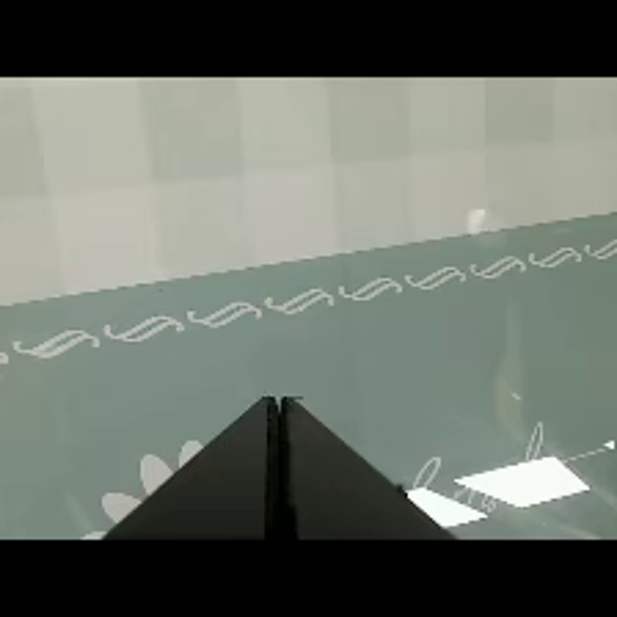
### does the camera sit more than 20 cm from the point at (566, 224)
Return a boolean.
true

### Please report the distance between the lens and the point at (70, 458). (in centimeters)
27.3

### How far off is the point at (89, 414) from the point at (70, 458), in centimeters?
2.0

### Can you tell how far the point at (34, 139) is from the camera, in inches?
9.7

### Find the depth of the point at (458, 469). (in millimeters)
345

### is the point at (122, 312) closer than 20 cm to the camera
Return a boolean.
false

